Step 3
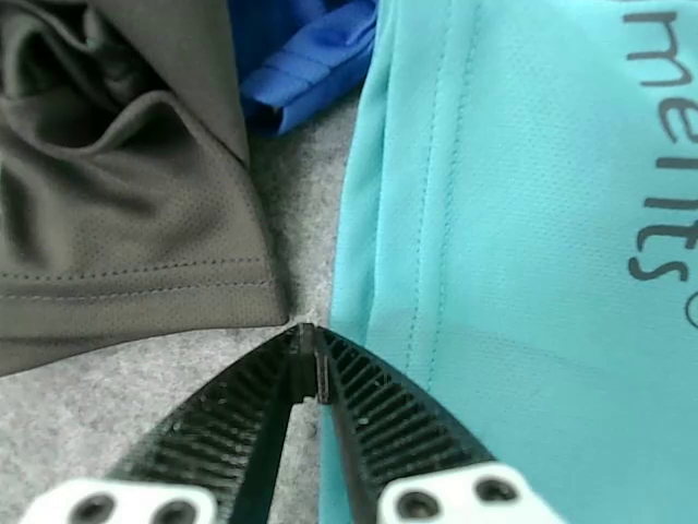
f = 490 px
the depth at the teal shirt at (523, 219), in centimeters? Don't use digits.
Twelve centimetres
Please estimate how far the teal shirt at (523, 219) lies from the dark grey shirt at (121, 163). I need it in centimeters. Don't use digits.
Ten centimetres
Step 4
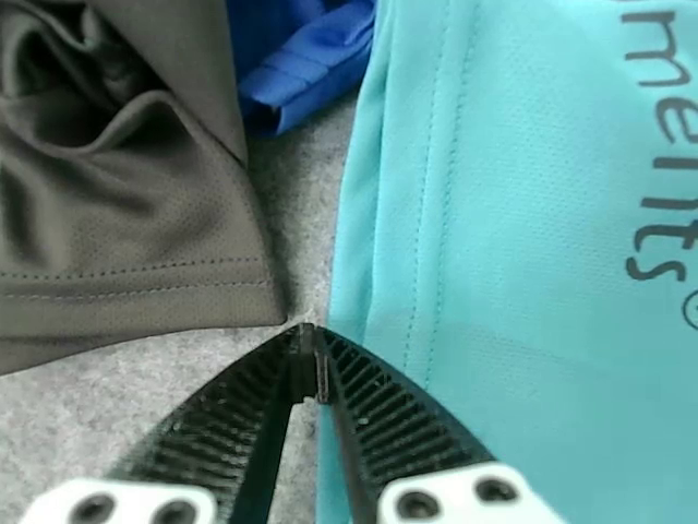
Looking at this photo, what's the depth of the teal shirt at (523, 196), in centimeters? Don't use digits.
Eleven centimetres
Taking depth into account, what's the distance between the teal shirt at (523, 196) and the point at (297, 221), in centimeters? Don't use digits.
Six centimetres
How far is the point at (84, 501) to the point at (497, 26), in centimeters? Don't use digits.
Twelve centimetres
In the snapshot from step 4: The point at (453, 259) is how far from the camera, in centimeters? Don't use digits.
Twelve centimetres
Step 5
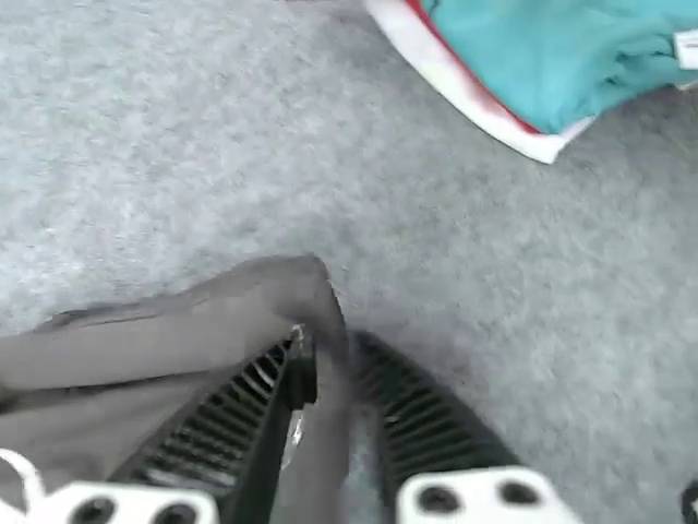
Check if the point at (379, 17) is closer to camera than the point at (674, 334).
Nope
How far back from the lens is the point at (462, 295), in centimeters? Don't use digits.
Twenty-four centimetres
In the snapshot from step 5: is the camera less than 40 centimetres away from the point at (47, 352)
Yep
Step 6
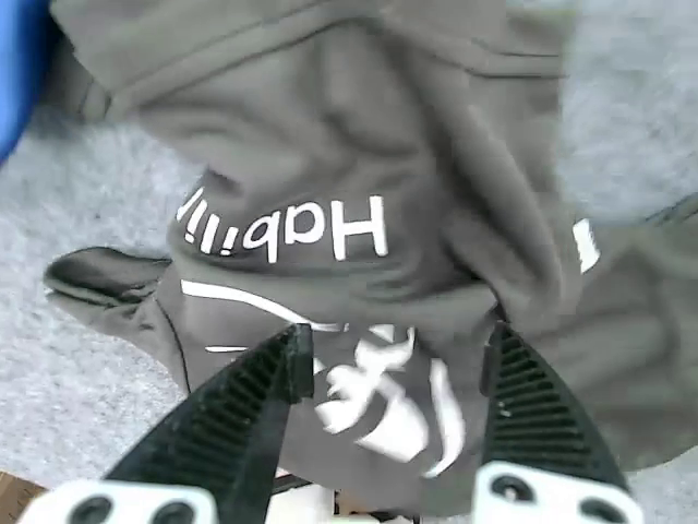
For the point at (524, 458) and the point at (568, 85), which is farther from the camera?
The point at (568, 85)
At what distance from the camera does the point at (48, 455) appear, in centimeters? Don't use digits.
Twenty-four centimetres
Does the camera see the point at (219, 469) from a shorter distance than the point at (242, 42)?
Yep
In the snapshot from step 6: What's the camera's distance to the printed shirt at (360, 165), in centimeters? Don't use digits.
Fifteen centimetres
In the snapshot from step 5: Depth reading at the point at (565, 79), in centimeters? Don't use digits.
Twenty-two centimetres
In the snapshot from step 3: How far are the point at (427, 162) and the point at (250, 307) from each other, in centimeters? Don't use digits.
Six centimetres
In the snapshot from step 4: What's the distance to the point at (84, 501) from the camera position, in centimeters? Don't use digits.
Seven centimetres
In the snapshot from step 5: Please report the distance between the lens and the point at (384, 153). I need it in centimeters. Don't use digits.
Twenty-six centimetres
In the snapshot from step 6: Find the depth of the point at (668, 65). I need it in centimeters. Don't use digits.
Fifteen centimetres
